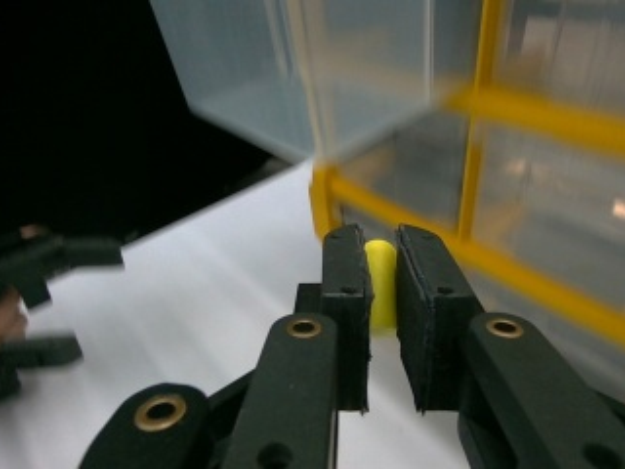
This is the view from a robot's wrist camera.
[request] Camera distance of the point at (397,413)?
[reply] 29.9 cm.
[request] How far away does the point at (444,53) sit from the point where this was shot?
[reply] 18.2 cm.
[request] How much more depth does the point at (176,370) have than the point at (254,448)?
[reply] 30.6 cm.
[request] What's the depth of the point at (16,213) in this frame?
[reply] 127.7 cm.
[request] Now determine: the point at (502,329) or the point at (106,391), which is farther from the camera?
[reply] The point at (106,391).
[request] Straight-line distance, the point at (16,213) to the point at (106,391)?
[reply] 116.9 cm.
